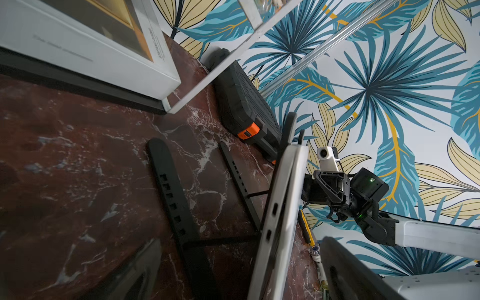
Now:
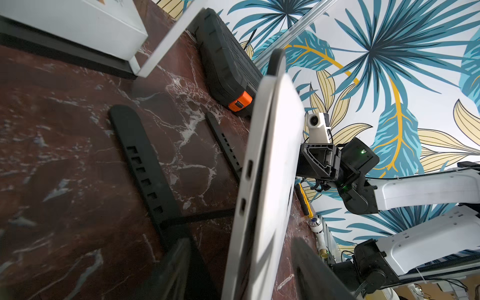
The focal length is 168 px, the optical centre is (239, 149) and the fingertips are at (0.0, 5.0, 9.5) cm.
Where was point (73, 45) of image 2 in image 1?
[124, 91]
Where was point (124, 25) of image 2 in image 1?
[166, 77]
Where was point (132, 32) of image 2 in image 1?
[170, 81]
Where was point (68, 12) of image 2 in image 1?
[127, 70]
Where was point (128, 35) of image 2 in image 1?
[167, 83]
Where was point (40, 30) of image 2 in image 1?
[103, 81]
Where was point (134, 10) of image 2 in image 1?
[171, 62]
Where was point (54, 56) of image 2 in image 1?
[109, 100]
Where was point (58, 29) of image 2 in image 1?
[117, 81]
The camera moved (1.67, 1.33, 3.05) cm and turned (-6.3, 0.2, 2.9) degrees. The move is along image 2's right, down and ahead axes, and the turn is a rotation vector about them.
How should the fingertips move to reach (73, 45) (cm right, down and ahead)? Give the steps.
Match in image 1: (124, 91)
Lens distortion: small
With the camera's turn undone = (124, 91) rotated by (6.3, -0.2, -2.9) degrees = (115, 76)
Disparity in x = 115 - 73 = 42 px
Pixels from centre = 115 - 239 = -124 px
Depth = (focal length * move right - pixels from centre * move ahead) / disparity = (168 * 1.67 - (-124) * 3.05) / 42 = (280.56 - (-378.2)) / 42 = 658.76 / 42 = 15.7 cm
Right of the camera ≈ -15.5 cm
Down from the camera ≈ -9.1 cm
Offset = (right, down, depth) - fingertips = (-15.5, -9.1, 15.7) - (0.0, 5.0, 9.5) = (-15.5, -14.1, 6.2) cm
If I closed now, would that point be between the fingertips? no
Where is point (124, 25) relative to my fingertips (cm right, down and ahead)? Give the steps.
Match in image 1: (166, 77)
Lens distortion: small
With the camera's turn undone = (166, 77) rotated by (6.3, -0.2, -2.9) degrees = (157, 58)
Disparity in x = 157 - 124 = 33 px
Pixels from centre = 157 - 239 = -82 px
Depth = (focal length * move right - pixels from centre * move ahead) / disparity = (168 * 1.67 - (-82) * 3.05) / 33 = (280.56 - (-250.1)) / 33 = 530.66 / 33 = 16.1 cm
Right of the camera ≈ -11.0 cm
Down from the camera ≈ -11.1 cm
Offset = (right, down, depth) - fingertips = (-11.0, -11.1, 16.1) - (0.0, 5.0, 9.5) = (-11.0, -16.1, 6.6) cm
If I closed now, would that point be between the fingertips? no
